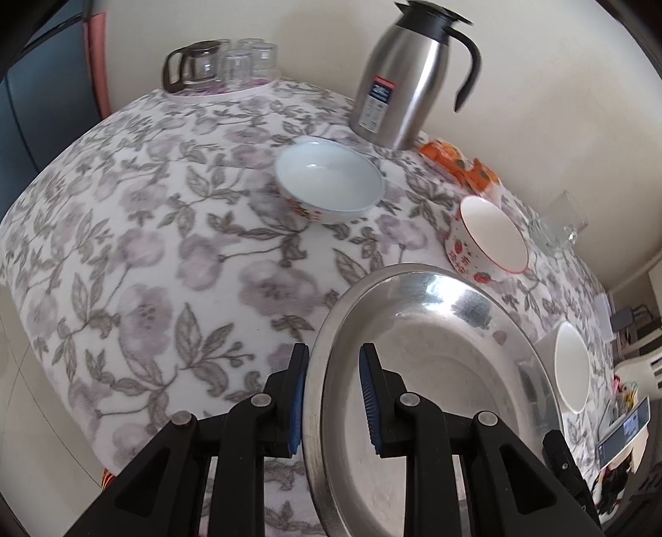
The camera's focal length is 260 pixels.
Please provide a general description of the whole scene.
A table covered with a floral-patterned cloth holds several pale bowls, a large round metal tray, a tall metal jug with a black handle, and some glassware. Orange packets lie near the wall, and a black gripper extends into view from the bottom. A tiled floor is visible at the lower left.
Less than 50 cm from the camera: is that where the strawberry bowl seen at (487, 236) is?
Yes.
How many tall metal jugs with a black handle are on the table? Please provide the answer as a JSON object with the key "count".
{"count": 1}
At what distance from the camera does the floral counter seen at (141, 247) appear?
Approx. 22.0 cm.
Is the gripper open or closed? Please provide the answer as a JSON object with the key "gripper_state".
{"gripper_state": "open"}
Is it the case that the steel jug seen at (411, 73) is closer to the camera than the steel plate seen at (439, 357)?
No.
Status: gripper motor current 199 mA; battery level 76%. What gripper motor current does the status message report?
199 mA
